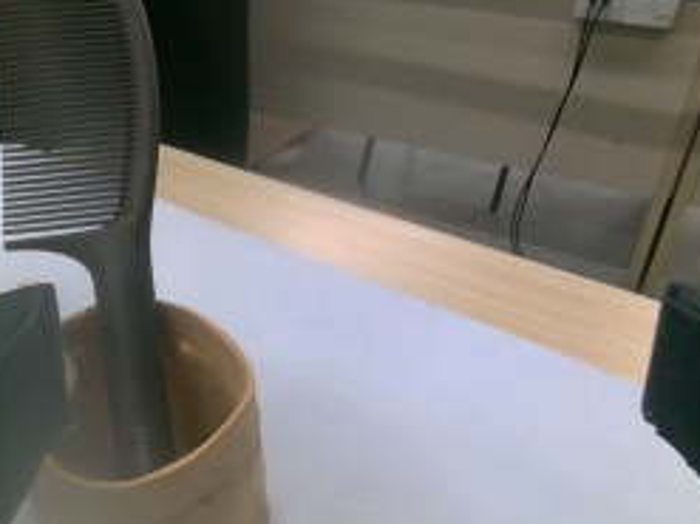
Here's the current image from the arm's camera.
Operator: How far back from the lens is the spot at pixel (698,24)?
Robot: 114.3 centimeters, roughly.
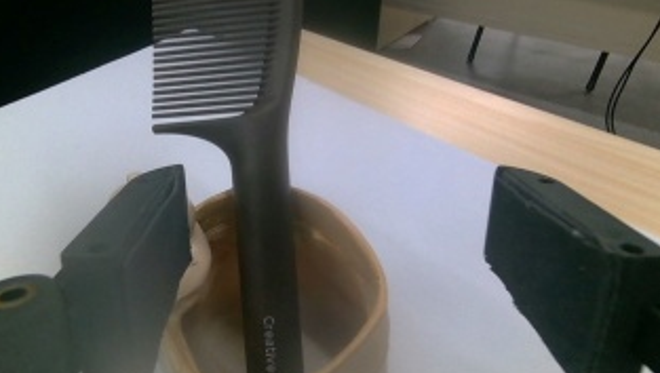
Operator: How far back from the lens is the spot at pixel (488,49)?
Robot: 188.6 centimeters, roughly.
